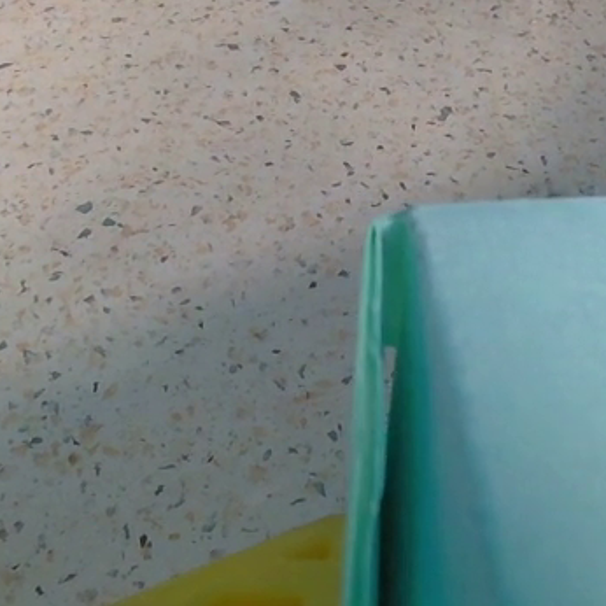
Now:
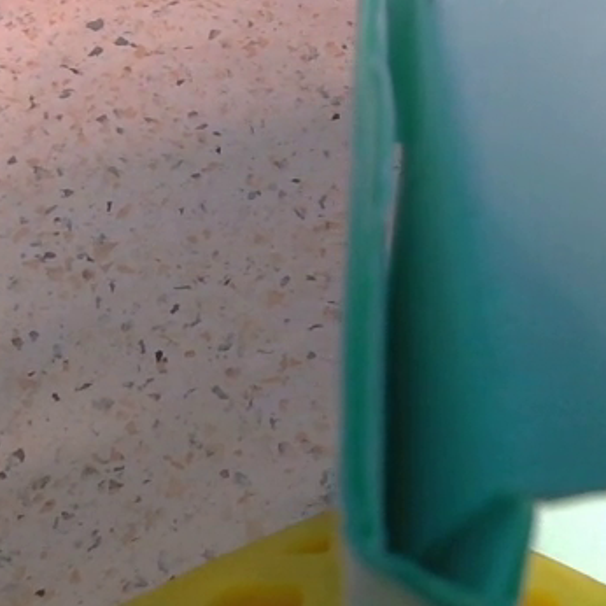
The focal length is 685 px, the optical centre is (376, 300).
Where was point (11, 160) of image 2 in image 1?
[1, 345]
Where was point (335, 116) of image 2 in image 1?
[312, 284]
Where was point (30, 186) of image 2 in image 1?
[19, 370]
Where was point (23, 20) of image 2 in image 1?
[17, 206]
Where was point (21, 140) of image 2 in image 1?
[12, 325]
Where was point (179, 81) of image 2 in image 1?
[163, 258]
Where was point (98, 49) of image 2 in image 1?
[87, 231]
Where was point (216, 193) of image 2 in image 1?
[199, 368]
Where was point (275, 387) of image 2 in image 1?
hidden
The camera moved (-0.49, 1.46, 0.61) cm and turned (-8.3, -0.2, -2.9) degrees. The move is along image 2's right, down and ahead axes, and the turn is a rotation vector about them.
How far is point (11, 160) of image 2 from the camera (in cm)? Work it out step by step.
Same point in image 1: (1, 345)
Lens distortion: small
Corrected for the turn = (1, 345) rotated by (8.3, 0.2, 2.9) degrees = (4, 227)
Parallax in y = 227 - 160 = 67 px
Pixels from centre = 227 - 300 = -73 px
Depth = (focal length × move down - pixels from centre × move ahead) / parallax = (685 × 1.46 - (-73) × 0.61) / 67 = (1000.1 - (-44.53)) / 67 = 1044.63 / 67 = 15.6 cm
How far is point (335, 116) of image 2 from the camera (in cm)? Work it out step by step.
Same point in image 1: (312, 284)
Lens distortion: small
Corrected for the turn = (312, 284) rotated by (8.3, 0.2, 2.9) degrees = (317, 181)
Parallax in y = 181 - 116 = 65 px
Pixels from centre = 181 - 300 = -119 px
Depth = (focal length × move down - pixels from centre × move ahead) / parallax = (685 × 1.46 - (-119) × 0.61) / 65 = (1000.1 - (-72.59)) / 65 = 1072.69 / 65 = 16.5 cm
